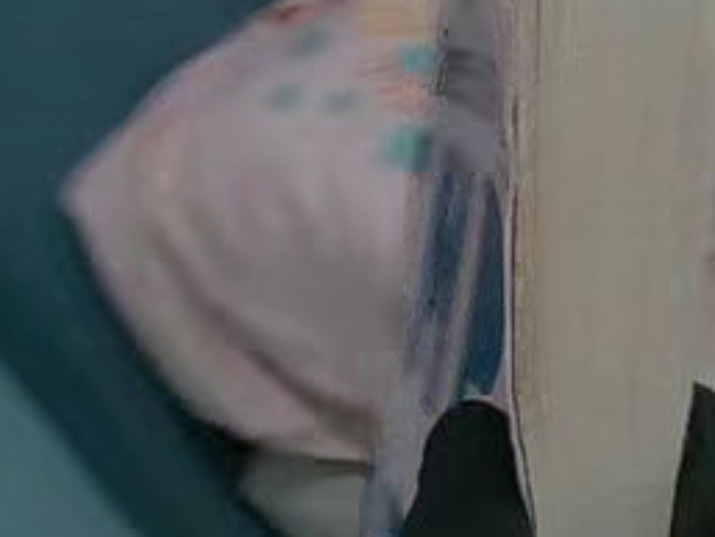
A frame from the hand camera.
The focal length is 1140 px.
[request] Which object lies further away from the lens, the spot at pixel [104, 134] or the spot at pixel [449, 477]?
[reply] The spot at pixel [104, 134] is further.
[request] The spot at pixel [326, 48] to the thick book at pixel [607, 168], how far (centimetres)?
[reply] About 63.2 centimetres, straight-line.
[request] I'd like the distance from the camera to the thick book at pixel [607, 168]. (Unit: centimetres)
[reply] Around 8.0 centimetres.
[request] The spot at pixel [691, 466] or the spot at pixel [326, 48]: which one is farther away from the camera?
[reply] It would be the spot at pixel [326, 48].
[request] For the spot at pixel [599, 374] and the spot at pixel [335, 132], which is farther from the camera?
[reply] The spot at pixel [335, 132] lies farther out.
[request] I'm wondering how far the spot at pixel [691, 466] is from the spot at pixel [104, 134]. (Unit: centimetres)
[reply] They're about 65.5 centimetres apart.
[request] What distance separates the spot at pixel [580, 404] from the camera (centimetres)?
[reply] Approximately 7.7 centimetres.
